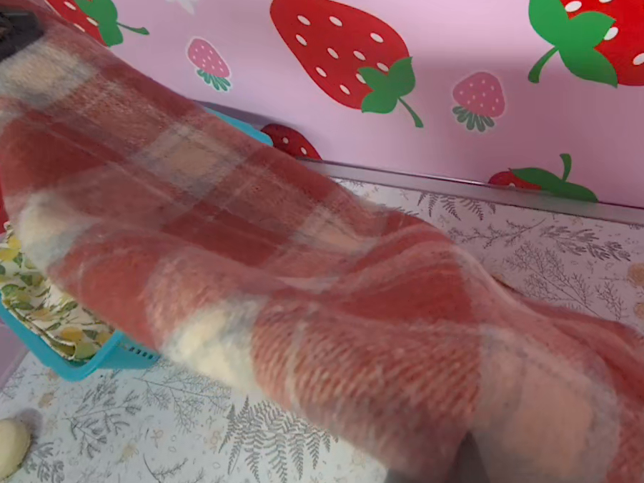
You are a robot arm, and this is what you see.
What's the distance to the spot at pixel (295, 0) from the camera position?
0.547 m
Could you estimate how far the spot at pixel (472, 210) is from the camera?
0.626 m
Need depth of the spot at pixel (304, 64) from the camera.
0.636 m
Is it the case that the spot at pixel (380, 173) is closer to the camera than the spot at pixel (393, 23)? Yes or no?
no
